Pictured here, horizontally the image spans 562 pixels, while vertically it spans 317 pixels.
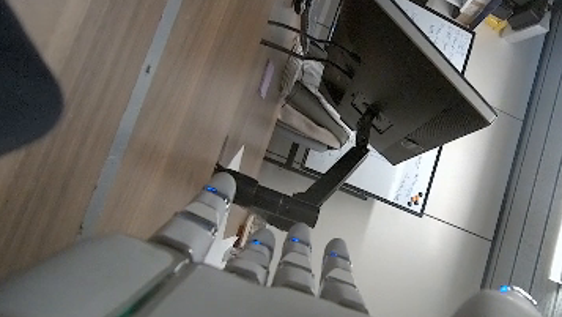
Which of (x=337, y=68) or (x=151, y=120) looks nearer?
(x=151, y=120)

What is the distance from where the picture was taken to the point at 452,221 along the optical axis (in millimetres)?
2168

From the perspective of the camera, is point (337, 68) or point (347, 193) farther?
point (347, 193)

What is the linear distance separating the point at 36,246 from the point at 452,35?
238.5 centimetres

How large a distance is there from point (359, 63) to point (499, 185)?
1.973 meters

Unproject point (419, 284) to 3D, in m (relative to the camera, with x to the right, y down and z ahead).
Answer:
(0.912, 0.768, 2.101)

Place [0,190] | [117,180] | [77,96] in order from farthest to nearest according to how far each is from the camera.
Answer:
[117,180] → [77,96] → [0,190]

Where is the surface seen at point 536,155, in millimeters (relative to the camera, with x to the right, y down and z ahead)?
(1703, -35, 2040)

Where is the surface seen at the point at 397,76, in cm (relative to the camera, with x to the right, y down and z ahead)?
(25.3, -16.2, 73.3)

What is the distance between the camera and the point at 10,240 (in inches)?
7.74

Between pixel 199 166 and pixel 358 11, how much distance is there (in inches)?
17.69

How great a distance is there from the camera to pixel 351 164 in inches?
34.02

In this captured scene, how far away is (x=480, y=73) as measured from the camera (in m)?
2.351

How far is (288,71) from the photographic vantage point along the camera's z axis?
112.3 centimetres

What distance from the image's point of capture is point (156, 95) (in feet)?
0.967

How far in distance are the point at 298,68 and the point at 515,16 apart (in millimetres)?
2010

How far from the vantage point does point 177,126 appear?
351mm

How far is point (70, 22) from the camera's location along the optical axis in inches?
7.53

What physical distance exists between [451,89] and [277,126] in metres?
1.002

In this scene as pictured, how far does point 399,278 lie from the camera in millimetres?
2112

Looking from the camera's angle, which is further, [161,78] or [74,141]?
[161,78]

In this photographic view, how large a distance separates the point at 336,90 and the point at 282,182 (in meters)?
1.148

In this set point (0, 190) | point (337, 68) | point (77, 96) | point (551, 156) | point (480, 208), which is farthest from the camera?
point (480, 208)
